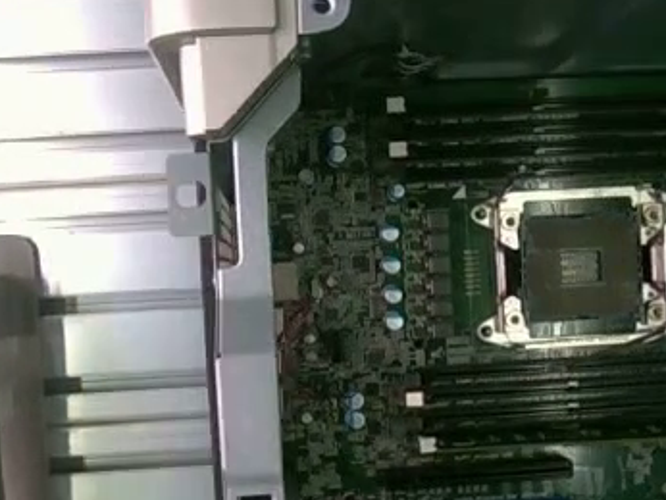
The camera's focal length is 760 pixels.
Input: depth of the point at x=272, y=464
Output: 0.207 m
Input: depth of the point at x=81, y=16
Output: 0.375 m
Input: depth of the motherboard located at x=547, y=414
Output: 0.362 m
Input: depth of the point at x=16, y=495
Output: 0.357 m
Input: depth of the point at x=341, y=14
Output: 0.216 m
